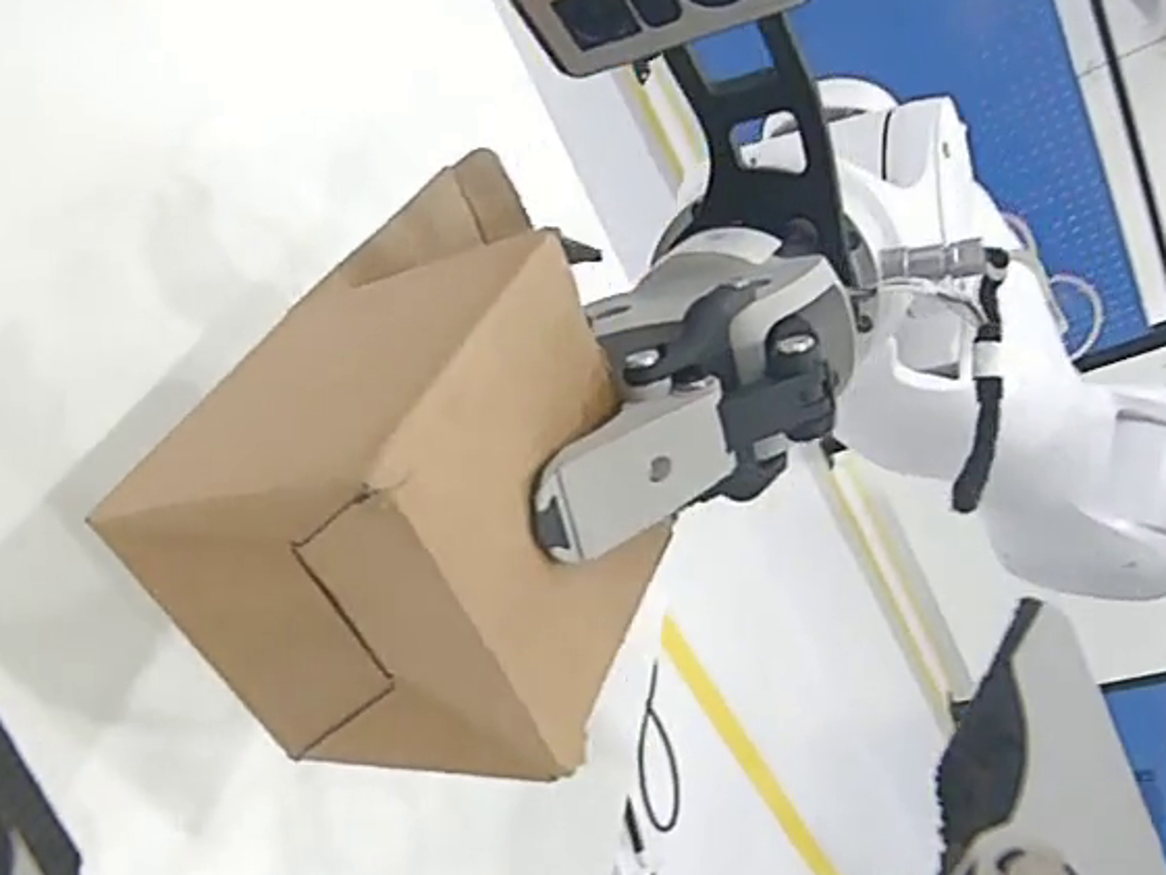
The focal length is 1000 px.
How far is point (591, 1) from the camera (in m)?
0.224
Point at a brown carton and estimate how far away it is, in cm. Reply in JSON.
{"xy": [391, 491], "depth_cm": 16.0}
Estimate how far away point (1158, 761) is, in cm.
387.9
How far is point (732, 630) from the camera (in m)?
2.379
